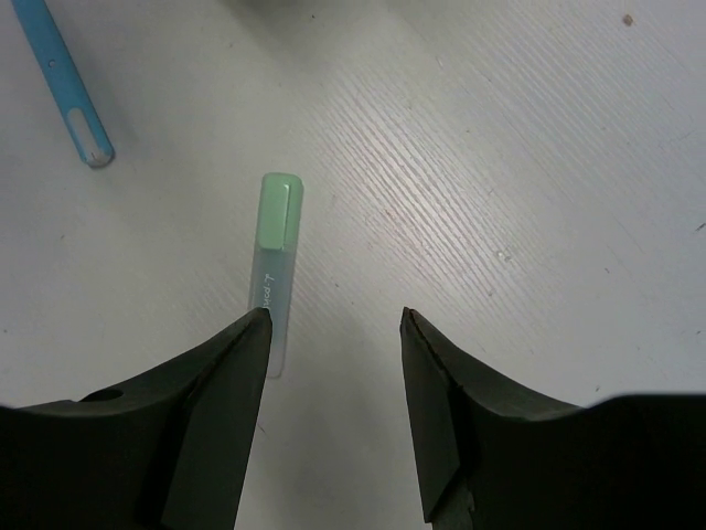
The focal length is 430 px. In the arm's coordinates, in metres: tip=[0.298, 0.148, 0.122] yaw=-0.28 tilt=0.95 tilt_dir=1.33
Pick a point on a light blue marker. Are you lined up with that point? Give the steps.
Light blue marker: pixel (82, 120)
Going straight down, the gripper lands at: (350, 310)
Gap right in the image ≈ -0.163 m
Gap up in the image ≈ 0.112 m
Image right, in the arm's axes = (cos(yaw), sin(yaw)) = (cos(-0.28), sin(-0.28)) = (0.961, -0.276)
Image up, in the arm's axes = (-sin(yaw), cos(yaw)) = (0.276, 0.961)
Move = gap right · image right + gap up · image up = -0.163 · (0.961, -0.276) + 0.112 · (0.276, 0.961) = (-0.126, 0.153) m
Goal = tip + move = (0.298, 0.148) + (-0.126, 0.153) = (0.172, 0.301) m
Length of the move = √((-0.126)² + 0.153²) = 0.198 m
Lined up (within 0.02 m)? 0.198 ≥ 0.02, so no
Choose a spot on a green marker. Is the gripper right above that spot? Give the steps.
Green marker: pixel (282, 190)
Going straight down, the gripper lands at: (350, 310)
Gap right in the image ≈ -0.039 m
Gap up in the image ≈ 0.068 m
Image right, in the arm's axes = (cos(yaw), sin(yaw)) = (cos(-0.28), sin(-0.28)) = (0.961, -0.276)
Image up, in the arm's axes = (-sin(yaw), cos(yaw)) = (0.276, 0.961)
Move = gap right · image right + gap up · image up = -0.039 · (0.961, -0.276) + 0.068 · (0.276, 0.961) = (-0.019, 0.076) m
Goal = tip + move = (0.298, 0.148) + (-0.019, 0.076) = (0.279, 0.224) m
Length of the move = √((-0.019)² + 0.076²) = 0.078 m
Lined up (within 0.02 m)? 0.078 ≥ 0.02, so no
